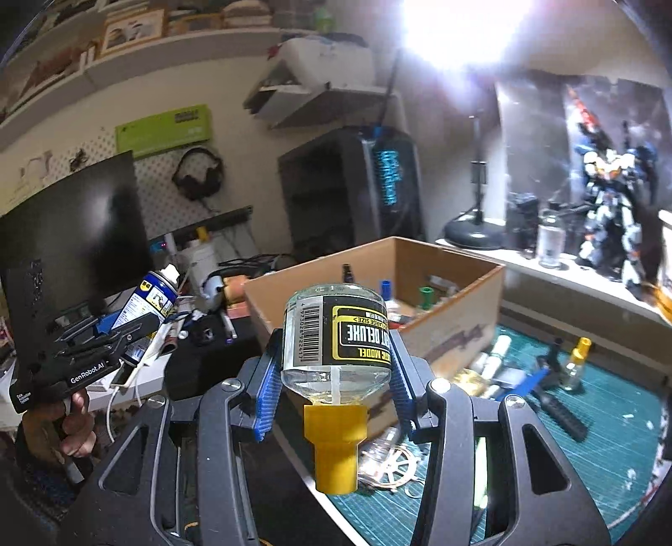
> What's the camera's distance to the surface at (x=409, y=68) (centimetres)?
approx. 54.1 centimetres
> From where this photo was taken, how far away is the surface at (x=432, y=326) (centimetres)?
approx. 26.5 centimetres
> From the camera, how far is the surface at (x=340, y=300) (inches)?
approx. 3.7 inches
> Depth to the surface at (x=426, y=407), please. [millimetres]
approx. 71 millimetres
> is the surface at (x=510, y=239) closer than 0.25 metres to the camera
nope
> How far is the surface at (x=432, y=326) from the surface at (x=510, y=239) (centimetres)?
approx. 30.2 centimetres
